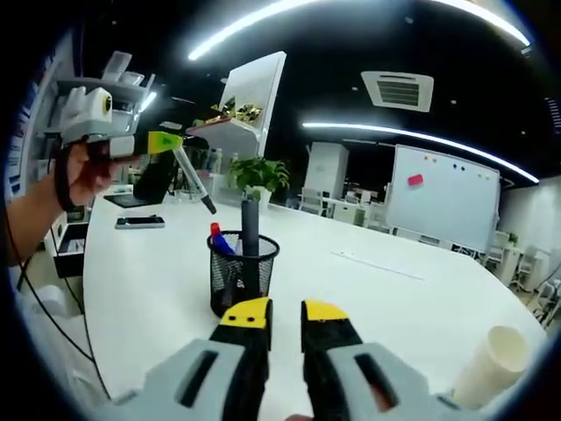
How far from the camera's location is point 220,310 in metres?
0.19

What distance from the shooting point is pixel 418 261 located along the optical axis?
1.716ft

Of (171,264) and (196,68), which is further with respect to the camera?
(196,68)

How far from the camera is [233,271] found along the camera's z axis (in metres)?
0.18

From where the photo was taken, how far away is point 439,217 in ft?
3.06

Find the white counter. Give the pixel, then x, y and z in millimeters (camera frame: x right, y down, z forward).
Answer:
(394, 298), at (207, 172, 291)

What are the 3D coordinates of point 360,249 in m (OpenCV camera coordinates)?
(0.249, 0.133, 0.596)

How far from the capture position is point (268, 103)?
48.72 inches

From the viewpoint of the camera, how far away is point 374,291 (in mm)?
319

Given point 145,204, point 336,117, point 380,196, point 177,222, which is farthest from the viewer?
point 380,196

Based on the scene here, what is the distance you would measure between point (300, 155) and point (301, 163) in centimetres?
24.3

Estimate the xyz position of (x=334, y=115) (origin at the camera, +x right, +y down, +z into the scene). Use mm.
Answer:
(990, -2066, 3531)

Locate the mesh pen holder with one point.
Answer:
[241, 276]

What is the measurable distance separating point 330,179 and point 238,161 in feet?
15.15

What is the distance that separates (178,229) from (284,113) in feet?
13.69

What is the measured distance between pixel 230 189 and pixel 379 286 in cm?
100.5

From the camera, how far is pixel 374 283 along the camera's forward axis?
35.3cm

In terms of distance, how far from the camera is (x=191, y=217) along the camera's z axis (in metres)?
0.64

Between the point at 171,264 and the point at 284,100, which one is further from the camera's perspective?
the point at 284,100

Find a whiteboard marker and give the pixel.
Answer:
(195,181)
